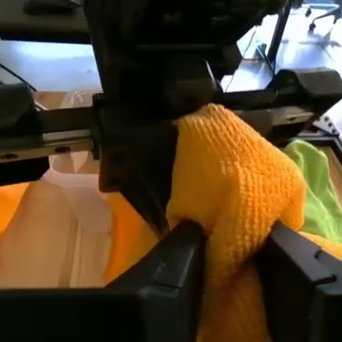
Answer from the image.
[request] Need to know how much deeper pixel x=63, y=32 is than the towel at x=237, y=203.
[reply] My estimate is 70.7 cm.
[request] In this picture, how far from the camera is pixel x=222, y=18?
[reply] Estimated at 11.8 cm.
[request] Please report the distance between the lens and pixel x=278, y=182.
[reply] Depth: 9.1 cm.
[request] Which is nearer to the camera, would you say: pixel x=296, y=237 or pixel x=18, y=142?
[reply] Pixel x=296, y=237, by the look of it.
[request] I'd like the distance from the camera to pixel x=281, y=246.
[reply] 7.5 cm.
